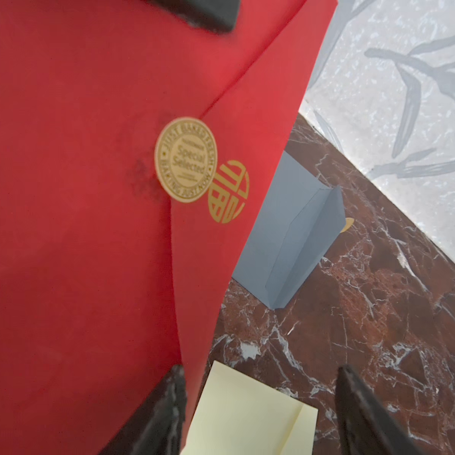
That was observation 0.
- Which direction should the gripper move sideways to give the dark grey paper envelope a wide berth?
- left
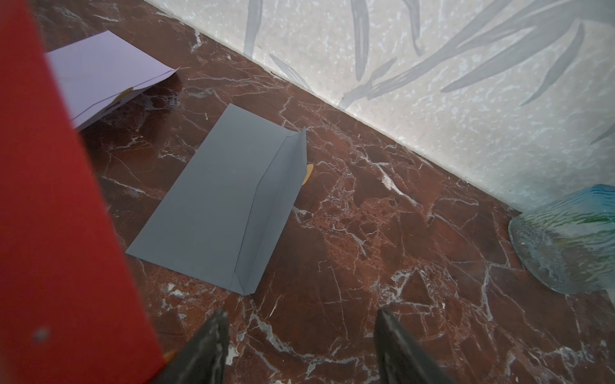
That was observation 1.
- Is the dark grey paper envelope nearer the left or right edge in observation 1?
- left
